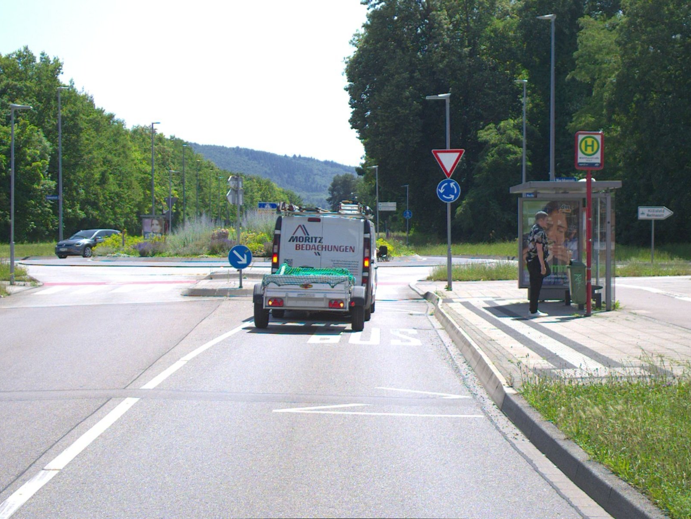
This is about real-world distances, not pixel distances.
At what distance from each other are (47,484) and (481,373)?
918 centimetres

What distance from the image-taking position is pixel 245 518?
8.06 metres

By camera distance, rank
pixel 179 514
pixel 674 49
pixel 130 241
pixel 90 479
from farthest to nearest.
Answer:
pixel 674 49, pixel 130 241, pixel 90 479, pixel 179 514

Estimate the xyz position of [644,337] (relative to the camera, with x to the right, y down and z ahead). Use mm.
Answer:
(4219, 1087, 20931)

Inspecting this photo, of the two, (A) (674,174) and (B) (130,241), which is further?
(A) (674,174)

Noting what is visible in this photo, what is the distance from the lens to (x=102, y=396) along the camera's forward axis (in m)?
14.1

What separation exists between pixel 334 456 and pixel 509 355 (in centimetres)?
797

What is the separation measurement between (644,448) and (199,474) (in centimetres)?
287

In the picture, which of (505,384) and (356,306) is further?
(356,306)

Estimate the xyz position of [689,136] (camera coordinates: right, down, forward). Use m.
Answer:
(17.90, -6.36, 77.07)

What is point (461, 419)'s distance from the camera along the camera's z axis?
13.0m

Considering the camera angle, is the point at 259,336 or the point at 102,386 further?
the point at 259,336

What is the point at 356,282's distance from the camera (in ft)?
75.6

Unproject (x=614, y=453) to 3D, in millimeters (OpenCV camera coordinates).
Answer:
(1693, 1210, 9335)

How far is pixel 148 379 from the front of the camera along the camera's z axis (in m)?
15.7

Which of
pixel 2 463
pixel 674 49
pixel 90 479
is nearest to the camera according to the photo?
pixel 90 479

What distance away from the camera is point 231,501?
843 centimetres

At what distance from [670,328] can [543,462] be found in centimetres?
1315

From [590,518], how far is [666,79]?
70301mm

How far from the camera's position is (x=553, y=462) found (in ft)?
34.3

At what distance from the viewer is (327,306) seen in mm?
23284

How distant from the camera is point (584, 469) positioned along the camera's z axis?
30.7 feet

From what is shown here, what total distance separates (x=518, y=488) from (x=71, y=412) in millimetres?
4863
